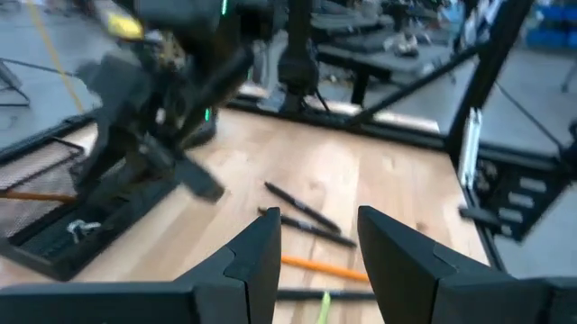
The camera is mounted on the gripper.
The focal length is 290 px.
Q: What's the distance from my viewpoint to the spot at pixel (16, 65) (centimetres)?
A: That's 323.0cm.
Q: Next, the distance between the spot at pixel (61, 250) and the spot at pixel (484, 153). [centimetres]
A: Just about 73.5cm.
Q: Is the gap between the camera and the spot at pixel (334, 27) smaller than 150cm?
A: yep
